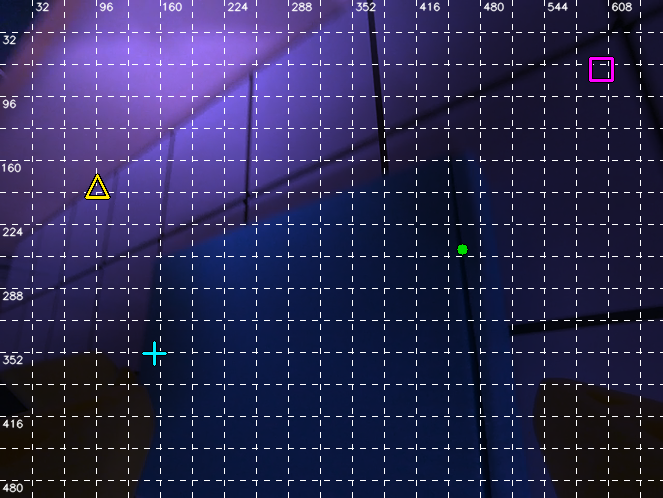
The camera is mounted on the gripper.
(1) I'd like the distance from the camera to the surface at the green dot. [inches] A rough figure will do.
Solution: 5 in from the camera.
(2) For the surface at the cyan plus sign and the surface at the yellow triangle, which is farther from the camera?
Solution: The more distant is the surface at the yellow triangle.
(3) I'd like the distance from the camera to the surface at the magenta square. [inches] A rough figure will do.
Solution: Around 6 in.
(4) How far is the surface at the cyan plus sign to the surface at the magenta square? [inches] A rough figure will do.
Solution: It's about 10 in.
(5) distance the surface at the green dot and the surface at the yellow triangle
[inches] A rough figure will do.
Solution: Roughly 17 in.
